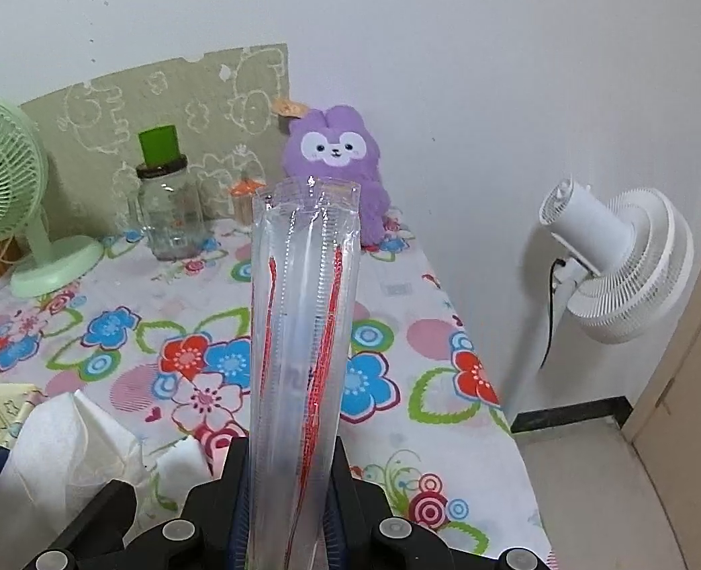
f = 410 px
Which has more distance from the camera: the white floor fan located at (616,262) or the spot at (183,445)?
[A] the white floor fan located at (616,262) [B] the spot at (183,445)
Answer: A
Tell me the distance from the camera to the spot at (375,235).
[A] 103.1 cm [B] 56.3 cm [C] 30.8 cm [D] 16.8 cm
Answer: B
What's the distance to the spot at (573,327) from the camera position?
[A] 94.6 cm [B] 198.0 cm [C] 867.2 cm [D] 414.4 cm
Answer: A
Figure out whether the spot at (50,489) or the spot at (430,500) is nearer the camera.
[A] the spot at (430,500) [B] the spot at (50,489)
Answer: B
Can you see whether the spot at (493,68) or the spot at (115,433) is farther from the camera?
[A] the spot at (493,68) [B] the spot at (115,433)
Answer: A
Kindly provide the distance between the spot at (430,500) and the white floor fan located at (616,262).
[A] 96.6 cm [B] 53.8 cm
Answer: B
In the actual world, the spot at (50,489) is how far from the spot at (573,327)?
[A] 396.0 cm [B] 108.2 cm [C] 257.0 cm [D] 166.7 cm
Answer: B
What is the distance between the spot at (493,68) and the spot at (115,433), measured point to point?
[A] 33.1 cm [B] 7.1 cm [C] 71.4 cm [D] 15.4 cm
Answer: C
